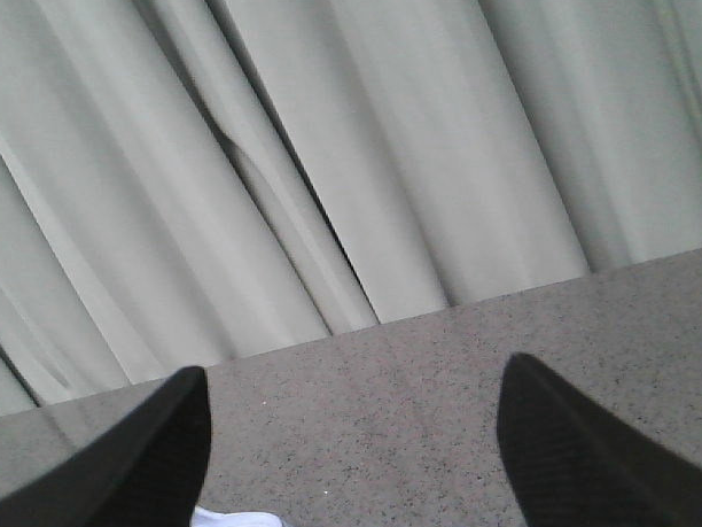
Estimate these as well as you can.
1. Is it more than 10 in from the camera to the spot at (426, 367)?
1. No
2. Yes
2
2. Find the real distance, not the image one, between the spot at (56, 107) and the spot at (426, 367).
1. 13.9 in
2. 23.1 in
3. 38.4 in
2
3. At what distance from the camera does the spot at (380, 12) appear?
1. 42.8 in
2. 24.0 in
2
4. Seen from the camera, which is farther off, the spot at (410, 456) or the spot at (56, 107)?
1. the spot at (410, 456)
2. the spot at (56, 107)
2
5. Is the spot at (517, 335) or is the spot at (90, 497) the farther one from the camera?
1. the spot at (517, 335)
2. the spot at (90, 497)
1
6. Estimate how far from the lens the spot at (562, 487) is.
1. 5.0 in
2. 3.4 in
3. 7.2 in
2
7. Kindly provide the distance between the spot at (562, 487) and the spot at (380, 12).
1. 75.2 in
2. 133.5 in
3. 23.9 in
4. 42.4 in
3
